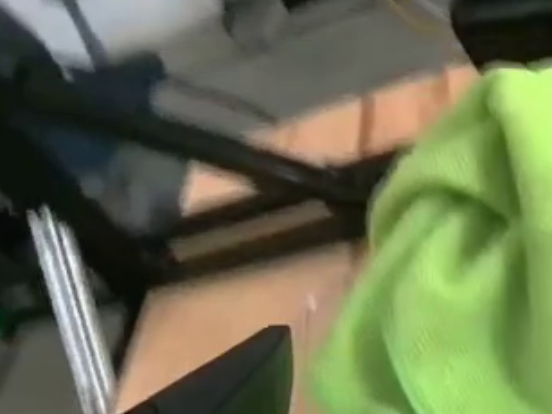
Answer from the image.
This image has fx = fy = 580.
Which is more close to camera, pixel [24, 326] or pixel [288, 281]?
Pixel [288, 281].
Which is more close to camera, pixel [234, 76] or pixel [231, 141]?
Pixel [231, 141].
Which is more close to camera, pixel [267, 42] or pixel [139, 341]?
Pixel [139, 341].
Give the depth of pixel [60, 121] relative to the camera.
About 40.0 cm.
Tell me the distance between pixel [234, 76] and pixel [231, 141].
About 263.5 cm.
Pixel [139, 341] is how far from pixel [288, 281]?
About 13.5 cm.
